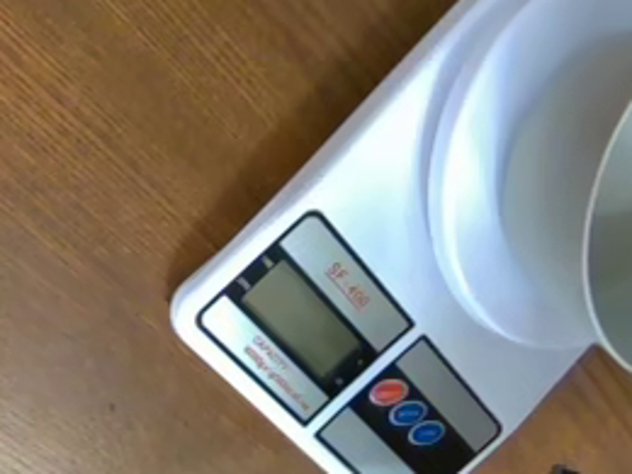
Input: Need depth of pixel 139,6 from the camera.
Output: Its depth is about 9.4 inches.
Input: What depth does the camera see pixel 448,64 at?
Output: The camera is 10.8 inches from pixel 448,64.
Input: Work out how far the scale at 336,368 is from the camera's viewpoint.
Output: Looks like 11.6 inches.
